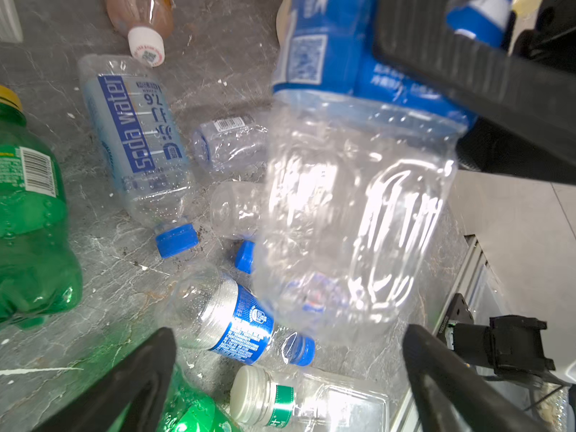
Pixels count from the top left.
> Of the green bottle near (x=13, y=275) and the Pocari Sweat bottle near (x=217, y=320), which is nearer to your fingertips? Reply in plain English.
Among the green bottle near (x=13, y=275) and the Pocari Sweat bottle near (x=217, y=320), the end effector's fingertips are closer to the Pocari Sweat bottle.
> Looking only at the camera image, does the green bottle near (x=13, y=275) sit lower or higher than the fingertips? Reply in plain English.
In the camera image, the green bottle near (x=13, y=275) appears higher than the fingertips.
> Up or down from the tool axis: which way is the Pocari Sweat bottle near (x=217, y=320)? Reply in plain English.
In the gripper's own frame, the vertical direction toward the Pocari Sweat bottle near (x=217, y=320) is down.
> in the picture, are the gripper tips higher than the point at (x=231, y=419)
Yes.
